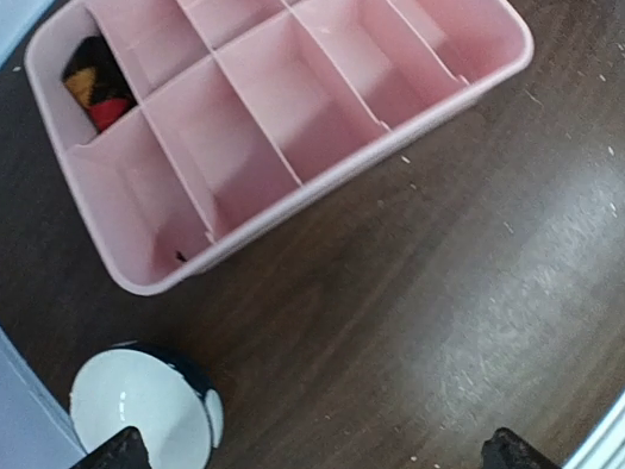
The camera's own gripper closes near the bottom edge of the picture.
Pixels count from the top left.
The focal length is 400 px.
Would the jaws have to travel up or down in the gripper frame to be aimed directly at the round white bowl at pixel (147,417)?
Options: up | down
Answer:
down
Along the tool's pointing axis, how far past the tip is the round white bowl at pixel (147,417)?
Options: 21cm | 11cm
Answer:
11cm
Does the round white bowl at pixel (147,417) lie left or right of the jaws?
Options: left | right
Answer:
left
